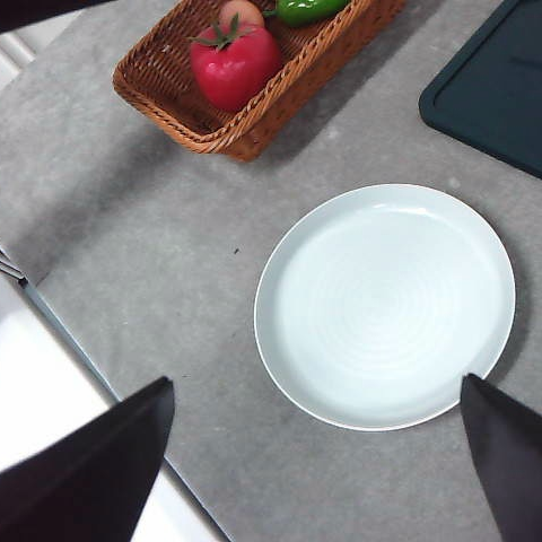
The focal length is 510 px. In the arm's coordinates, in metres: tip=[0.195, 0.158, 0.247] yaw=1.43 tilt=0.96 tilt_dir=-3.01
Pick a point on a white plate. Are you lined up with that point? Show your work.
White plate: at (384, 298)
Where the gripper would land if lowered vertically: (451, 502)
Error right in the picture ≈ -0.028 m
Error up in the picture ≈ 0.134 m
Picture right, in the arm's axes = (cos(yaw), sin(yaw)) = (cos(1.43), sin(1.43)) = (0.140, 0.990)
Picture up, in the arm's axes = (-sin(yaw), cos(yaw)) = (-0.990, 0.140)
Move = error right · picture right + error up · picture up = -0.028 · (0.140, 0.990) + 0.134 · (-0.990, 0.140) = (-0.137, -0.009) m
New position = tip + move = (0.195, 0.158) + (-0.137, -0.009) = (0.058, 0.149) m
Distance to move = √((-0.137)² + (-0.009)²) = 0.137 m
Lined up (within 0.02 m)? 0.137 ≥ 0.02, so no
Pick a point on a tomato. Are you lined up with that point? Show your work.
Tomato: at (234, 61)
Where the gripper would land if lowered vertically: (451, 502)
Error right in the picture ≈ -0.127 m
Error up in the picture ≈ 0.339 m
Picture right, in the arm's axes = (cos(yaw), sin(yaw)) = (cos(1.43), sin(1.43)) = (0.140, 0.990)
Picture up, in the arm's axes = (-sin(yaw), cos(yaw)) = (-0.990, 0.140)
Move = error right · picture right + error up · picture up = -0.127 · (0.140, 0.990) + 0.339 · (-0.990, 0.140) = (-0.353, -0.078) m
New position = tip + move = (0.195, 0.158) + (-0.353, -0.078) = (-0.158, 0.080) m
Distance to move = √((-0.353)² + (-0.078)²) = 0.362 m
Lined up (within 0.02 m)? 0.362 ≥ 0.02, so no
